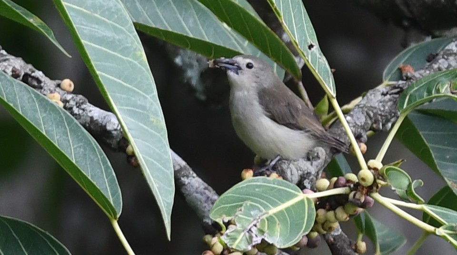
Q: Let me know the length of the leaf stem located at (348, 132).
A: 3.6cm
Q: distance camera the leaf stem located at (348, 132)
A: 35.6cm
